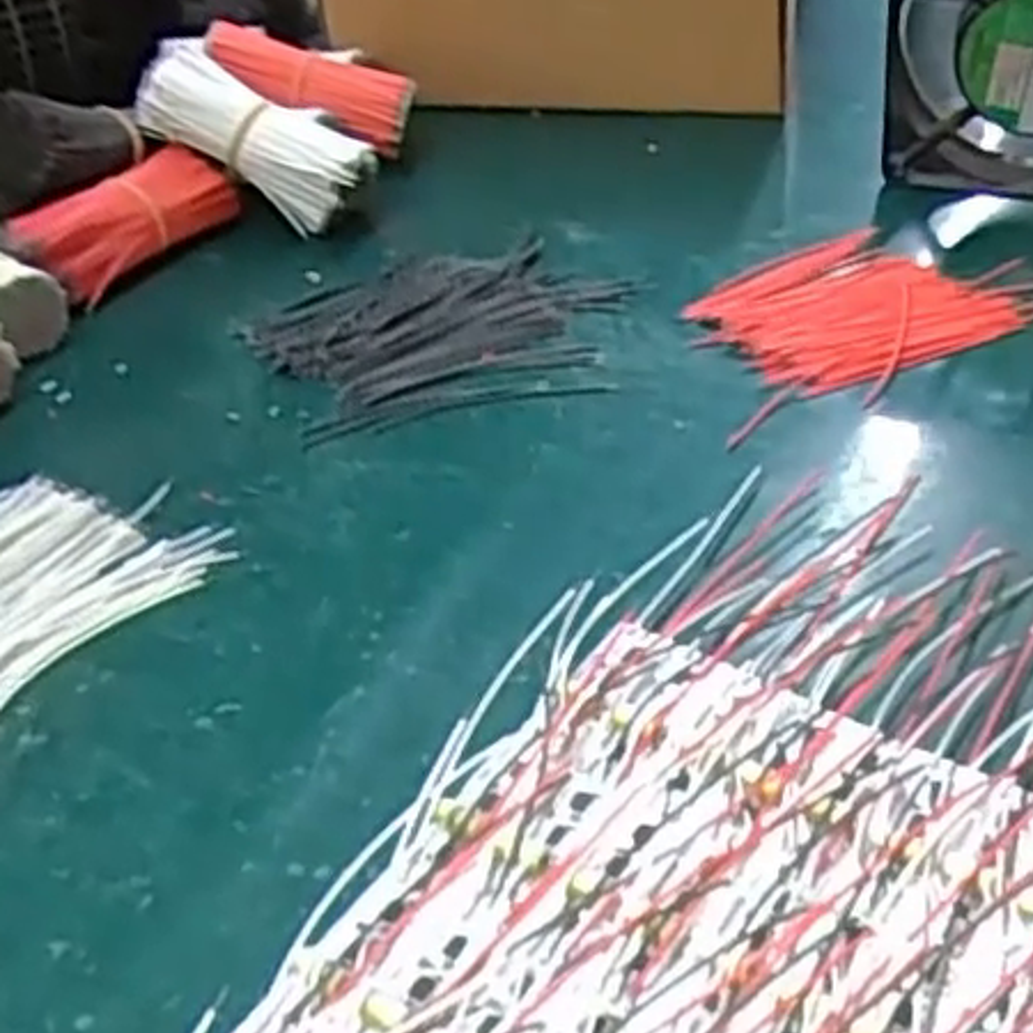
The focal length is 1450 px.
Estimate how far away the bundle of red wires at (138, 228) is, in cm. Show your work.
Edges: (44, 269), (215, 165)
Physical span: about 7.8 cm
Span in the image = sqrt((215 - 44)^2 + (269 - 165)^2) = 200 px
Distance from the camera = focal length * physical span / span in the image = 1450 * 7.8 / 200 = 56.5 cm
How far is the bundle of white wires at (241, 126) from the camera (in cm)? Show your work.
Edges: (148, 66), (350, 200)
Physical span: about 9.9 cm
Span in the image = sqrt((350 - 148)^2 + (200 - 66)^2) = 242 px
Distance from the camera = focal length * physical span / span in the image = 1450 * 9.9 / 242 = 59.3 cm
